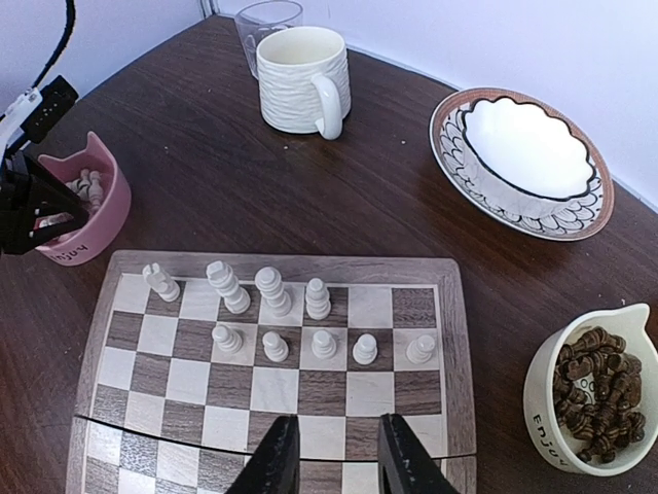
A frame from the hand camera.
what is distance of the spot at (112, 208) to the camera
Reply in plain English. The camera sees the spot at (112, 208) at a depth of 28.4 cm.
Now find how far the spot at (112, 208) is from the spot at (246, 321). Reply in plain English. Between the spot at (246, 321) and the spot at (112, 208), the distance is 18.0 cm.
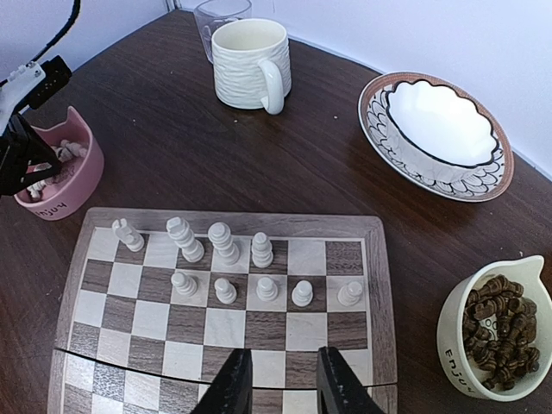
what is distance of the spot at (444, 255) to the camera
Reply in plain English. The camera sees the spot at (444, 255) at a depth of 25.7 cm.
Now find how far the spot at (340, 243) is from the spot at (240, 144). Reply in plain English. Between the spot at (240, 144) and the spot at (340, 243), the distance is 16.4 cm.
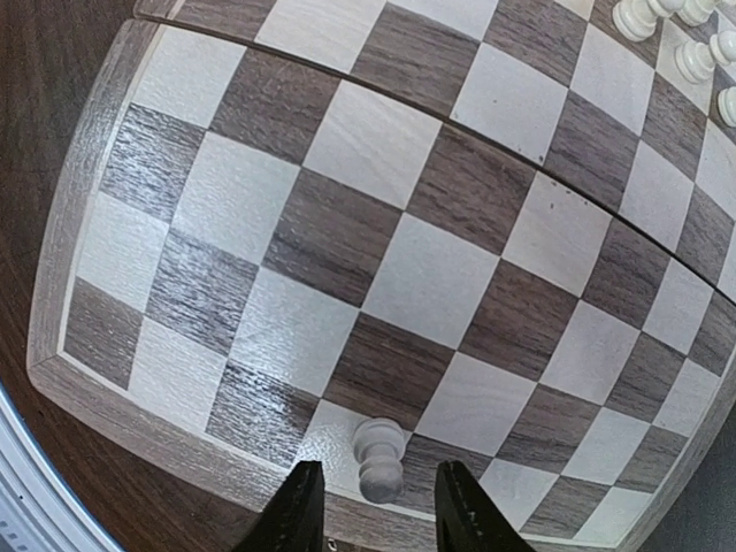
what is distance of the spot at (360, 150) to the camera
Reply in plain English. The camera sees the spot at (360, 150) at a depth of 10.3 cm.
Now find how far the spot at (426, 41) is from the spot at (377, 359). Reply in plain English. Between the spot at (377, 359) and the spot at (426, 41), the distance is 9.3 cm.
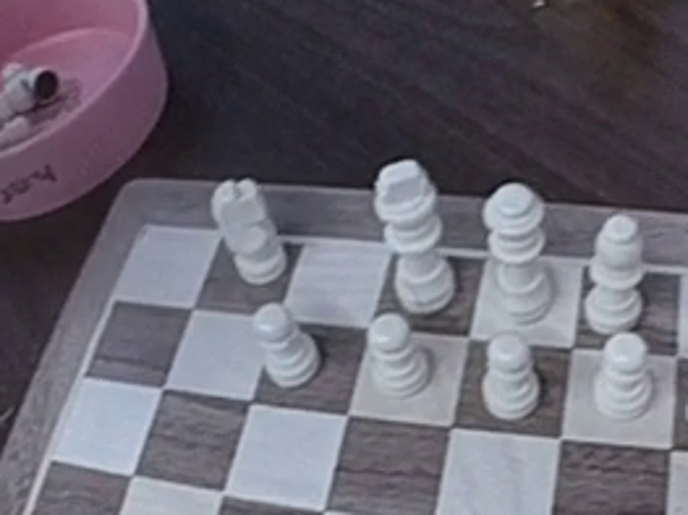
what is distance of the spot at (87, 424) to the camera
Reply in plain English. The camera sees the spot at (87, 424) at a depth of 27.1 cm.
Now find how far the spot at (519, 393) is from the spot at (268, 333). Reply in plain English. Between the spot at (268, 333) and the spot at (519, 393), the distance is 7.1 cm.
